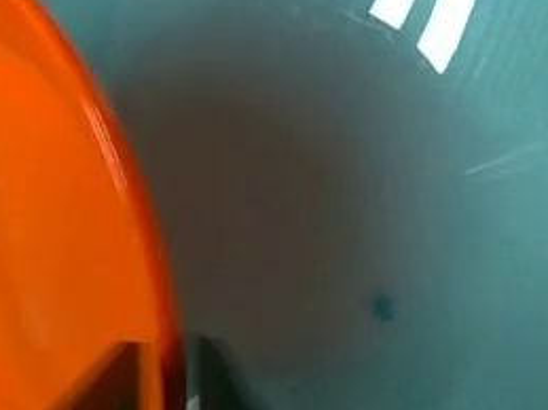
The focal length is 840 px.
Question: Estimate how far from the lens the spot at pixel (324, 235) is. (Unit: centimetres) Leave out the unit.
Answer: 23.3

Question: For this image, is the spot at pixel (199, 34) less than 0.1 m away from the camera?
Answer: no

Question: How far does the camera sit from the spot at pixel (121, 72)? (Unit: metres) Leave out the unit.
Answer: 0.254

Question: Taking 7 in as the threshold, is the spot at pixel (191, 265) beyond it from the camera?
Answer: yes

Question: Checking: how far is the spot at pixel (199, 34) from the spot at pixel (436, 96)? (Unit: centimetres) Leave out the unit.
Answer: 7.0

